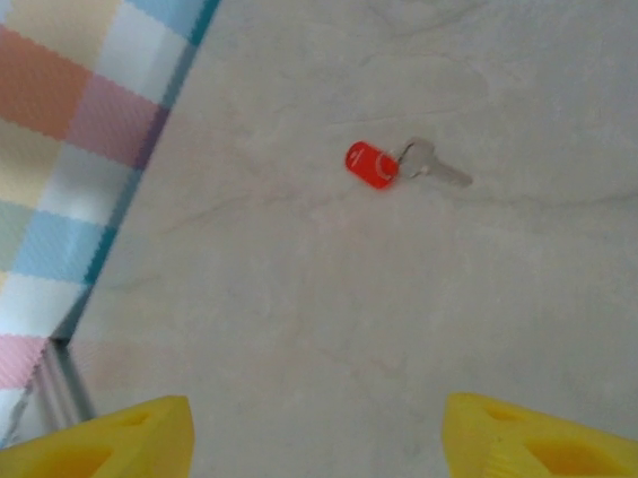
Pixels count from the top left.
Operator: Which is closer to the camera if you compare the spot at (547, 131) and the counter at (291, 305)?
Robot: the spot at (547, 131)
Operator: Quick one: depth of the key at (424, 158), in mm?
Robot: 273 mm
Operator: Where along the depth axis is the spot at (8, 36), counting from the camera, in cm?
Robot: 43.8 cm
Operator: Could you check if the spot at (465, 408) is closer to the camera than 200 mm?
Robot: yes
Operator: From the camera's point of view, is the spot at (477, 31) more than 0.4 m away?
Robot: no
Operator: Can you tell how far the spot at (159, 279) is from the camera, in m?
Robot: 0.436 m
